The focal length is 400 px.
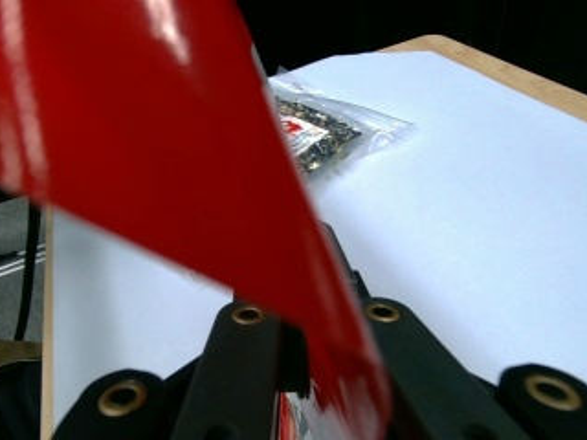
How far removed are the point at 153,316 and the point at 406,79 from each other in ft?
1.30

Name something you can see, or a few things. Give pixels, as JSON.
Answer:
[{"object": "red packet", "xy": [173, 184]}]

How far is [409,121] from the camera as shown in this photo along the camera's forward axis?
1.405 feet

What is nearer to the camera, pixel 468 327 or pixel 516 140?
pixel 468 327

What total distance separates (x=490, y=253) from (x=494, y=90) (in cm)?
24.3

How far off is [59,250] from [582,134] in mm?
488

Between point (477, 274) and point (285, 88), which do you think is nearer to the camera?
point (477, 274)

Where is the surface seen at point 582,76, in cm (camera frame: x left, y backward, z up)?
(-94.9, -140.2, 47.6)

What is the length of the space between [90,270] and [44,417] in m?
0.12

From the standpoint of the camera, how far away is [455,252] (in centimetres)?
30.3

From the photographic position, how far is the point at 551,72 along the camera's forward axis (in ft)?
4.78

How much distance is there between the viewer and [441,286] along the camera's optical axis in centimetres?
28.2

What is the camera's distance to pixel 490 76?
0.52 m

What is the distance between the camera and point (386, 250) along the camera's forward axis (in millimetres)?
309

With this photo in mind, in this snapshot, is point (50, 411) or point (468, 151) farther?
point (468, 151)

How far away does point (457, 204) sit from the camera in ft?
1.11

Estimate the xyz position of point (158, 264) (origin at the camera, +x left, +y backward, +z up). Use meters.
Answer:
(0.110, -0.316, -0.037)

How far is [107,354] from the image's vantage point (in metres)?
0.26
